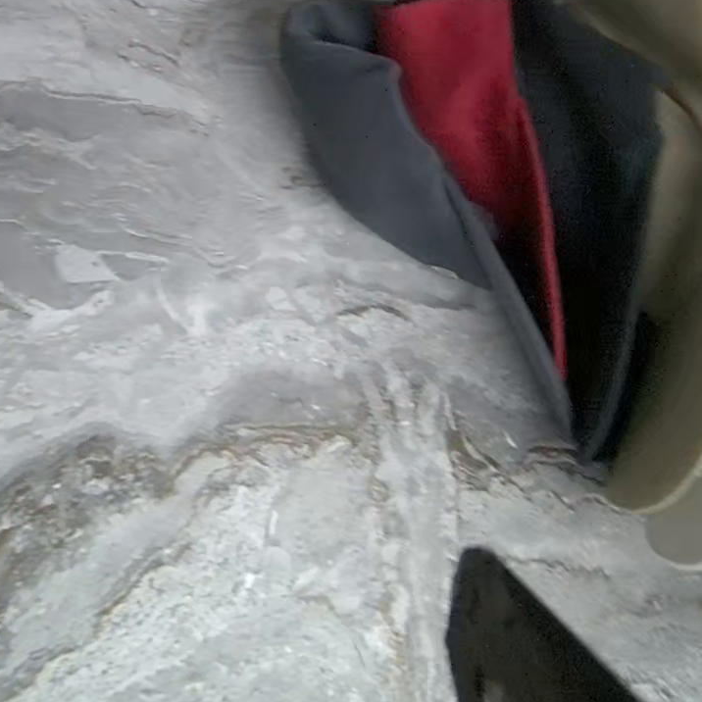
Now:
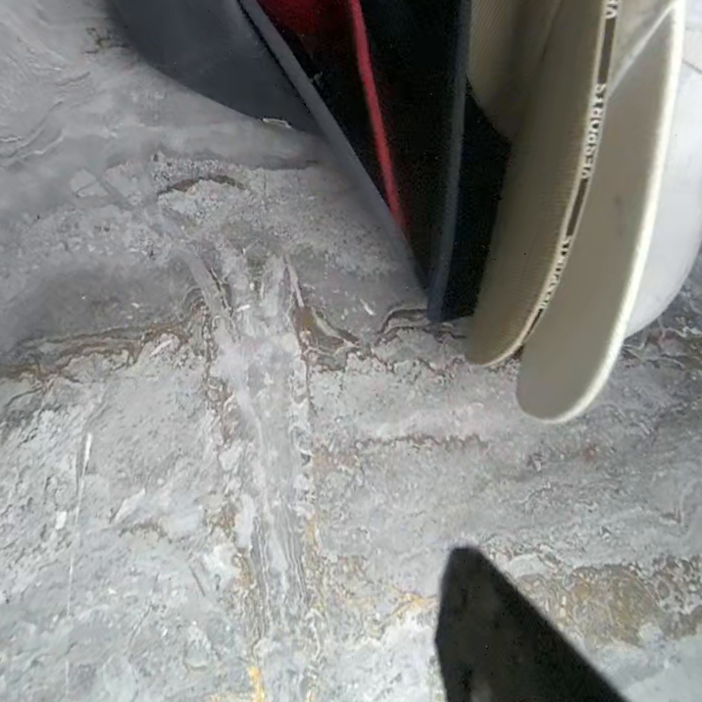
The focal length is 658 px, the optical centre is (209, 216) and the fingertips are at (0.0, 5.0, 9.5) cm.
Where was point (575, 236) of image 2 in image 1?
out of view
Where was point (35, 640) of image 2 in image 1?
[226, 680]
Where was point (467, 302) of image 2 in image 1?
[609, 452]
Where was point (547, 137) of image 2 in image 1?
out of view
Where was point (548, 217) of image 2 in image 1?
out of view
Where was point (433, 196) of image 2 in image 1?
[592, 363]
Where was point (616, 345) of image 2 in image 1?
out of view
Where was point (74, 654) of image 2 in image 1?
[256, 698]
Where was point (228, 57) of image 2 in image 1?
[421, 221]
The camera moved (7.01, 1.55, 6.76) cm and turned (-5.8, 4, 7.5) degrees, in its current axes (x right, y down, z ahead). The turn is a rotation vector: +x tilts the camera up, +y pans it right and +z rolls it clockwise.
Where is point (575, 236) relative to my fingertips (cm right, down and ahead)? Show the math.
In image 1: out of view, so can't triangulate
Depth ~ 18.9 cm
Right of the camera = (x - centre x) * depth / focal length = (575 - 209) * 18.9 / 658 = 10.5 cm
Down from the camera = (y - centre y) * depth / focal length = (236 - 216) * 18.9 / 658 = 0.6 cm
From the fingertips = (right, down, depth) - fingertips = (10.5, 0.6, 18.9) - (0.0, 5.0, 9.5) = (10.5, -4.4, 9.4) cm
Between the fingers? no
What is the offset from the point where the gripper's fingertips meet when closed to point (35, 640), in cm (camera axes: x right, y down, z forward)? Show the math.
In image 1: (226, 680)
Lens distortion: small
Corrected for the turn = (226, 680) rotated by (5.8, -4, -7.5) degrees = (233, 583)
Parallax in x = 233 - 35 = 198 px
Pixels from centre = 233 - 209 = 24 px
Depth = (focal length * move right - pixels from centre * move ahead) / parallax = (658 * 7.01 - 24 * 6.76) / 198 = (4612.58 - 162.24) / 198 = 4450.34 / 198 = 22.5 cm
Right of the camera ~ -5.9 cm
Down from the camera ~ 13.6 cm
From the fingertips = (right, down, depth) - fingertips = (-5.9, 13.6, 22.5) - (0.0, 5.0, 9.5) = (-5.9, 8.6, 13.0) cm
Between the fingers? no
